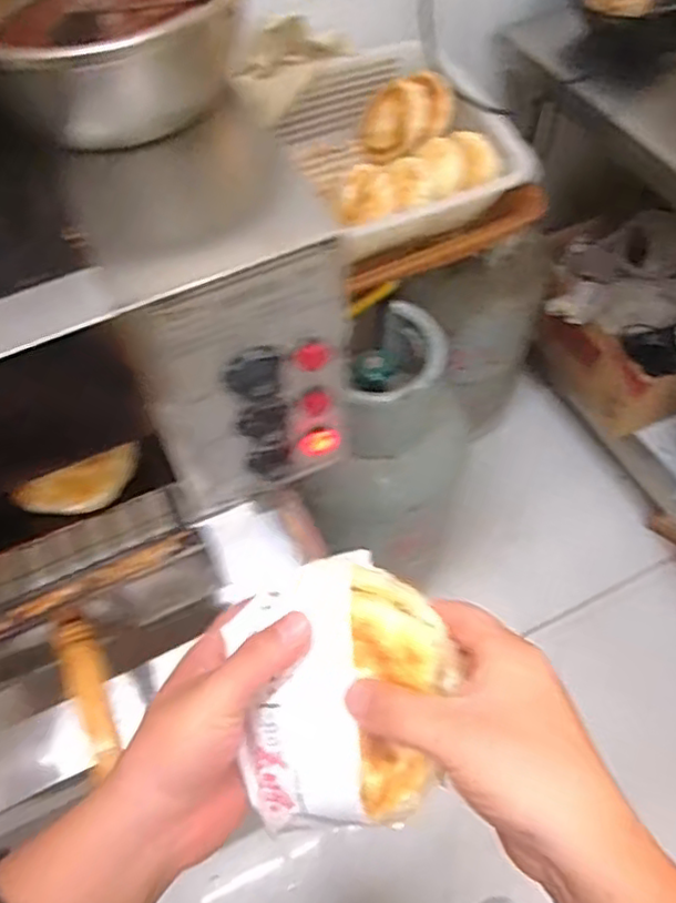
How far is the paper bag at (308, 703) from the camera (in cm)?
36.3
